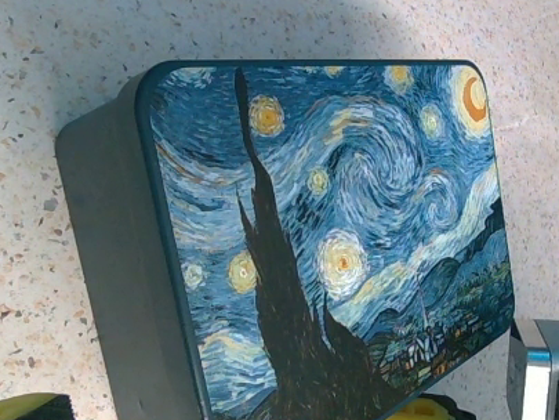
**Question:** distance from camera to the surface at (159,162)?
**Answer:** 5.6 inches

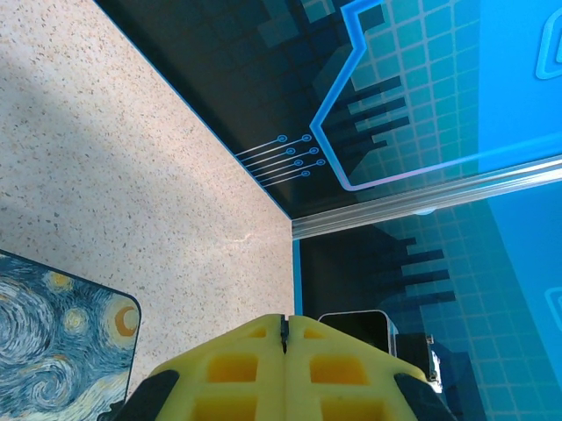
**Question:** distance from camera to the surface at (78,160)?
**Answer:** 12.3 inches

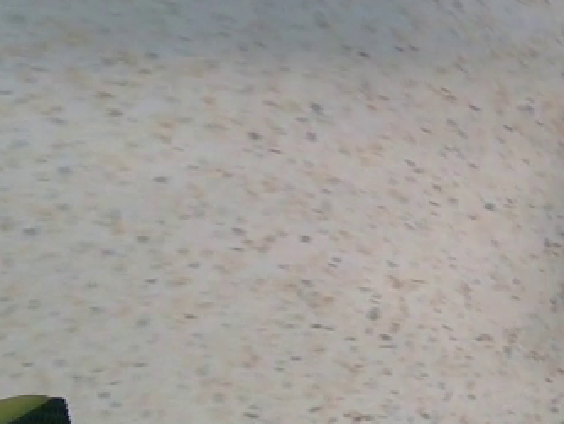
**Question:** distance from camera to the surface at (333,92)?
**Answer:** 10.4 inches

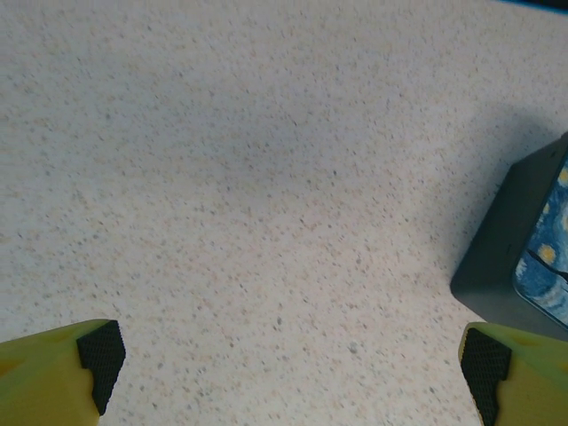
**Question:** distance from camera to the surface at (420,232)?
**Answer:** 12.5 inches

